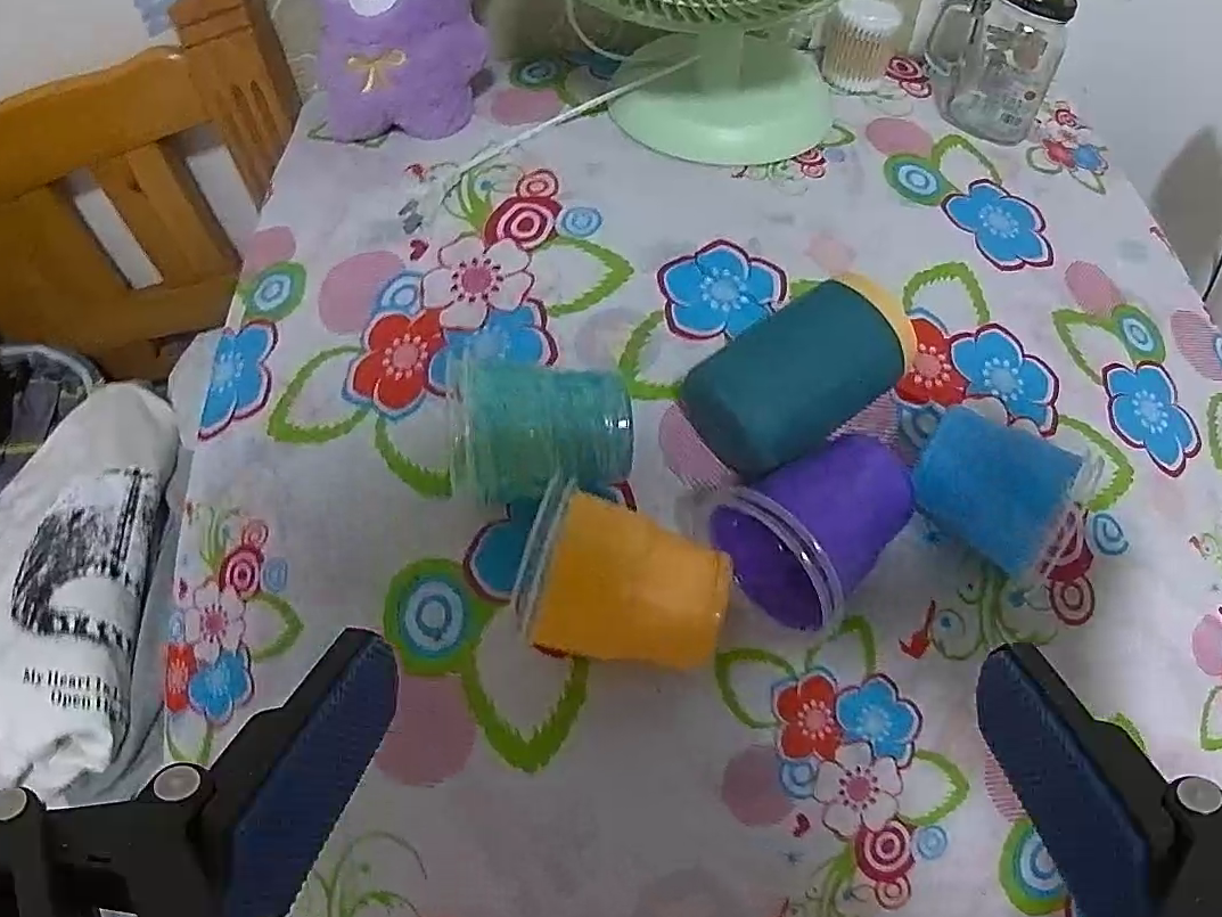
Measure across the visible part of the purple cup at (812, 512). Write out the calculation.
Actual size ~ 5.8 cm
Edge pixels: (777, 470), (866, 577)
Apparent size = sqrt((866 - 777)**2 + (577 - 470)**2) = 139 px
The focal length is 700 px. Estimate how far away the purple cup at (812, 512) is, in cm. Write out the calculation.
Distance = focal length * actual size / apparent size = 700 * 5.8 / 139 = 29.2 cm
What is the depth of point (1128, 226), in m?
0.475
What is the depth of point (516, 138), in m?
0.475
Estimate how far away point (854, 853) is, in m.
0.264
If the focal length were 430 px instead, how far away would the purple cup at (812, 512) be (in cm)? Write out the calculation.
Distance = focal length * actual size / apparent size = 430 * 5.8 / 139 = 17.9 cm
